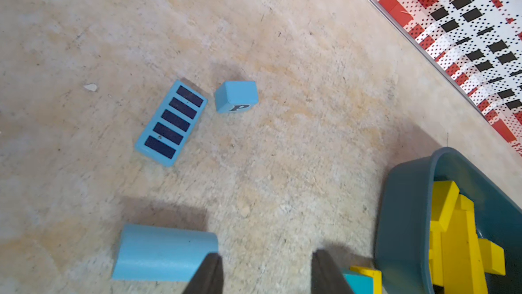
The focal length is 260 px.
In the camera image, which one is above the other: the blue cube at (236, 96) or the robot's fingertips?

The blue cube at (236, 96).

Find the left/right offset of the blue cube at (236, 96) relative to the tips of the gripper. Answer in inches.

1 in left.

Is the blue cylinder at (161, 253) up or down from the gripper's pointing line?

Down.

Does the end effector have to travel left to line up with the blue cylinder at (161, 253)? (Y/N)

Y.

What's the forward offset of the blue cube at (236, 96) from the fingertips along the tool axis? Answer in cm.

Approx. 13 cm.

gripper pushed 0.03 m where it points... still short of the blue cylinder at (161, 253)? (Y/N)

Y.

